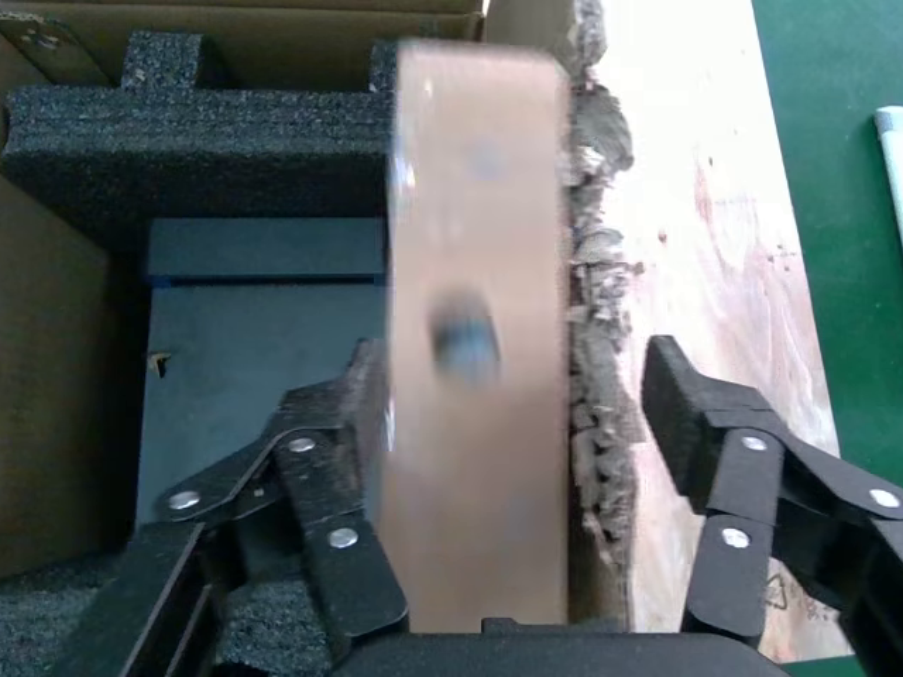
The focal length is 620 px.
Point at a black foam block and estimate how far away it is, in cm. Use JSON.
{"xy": [161, 147], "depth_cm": 33.7}
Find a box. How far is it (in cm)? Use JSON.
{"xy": [11, 334], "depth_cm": 35.2}
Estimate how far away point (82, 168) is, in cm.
34.5
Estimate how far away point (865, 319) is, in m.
1.123
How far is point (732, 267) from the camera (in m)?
1.008
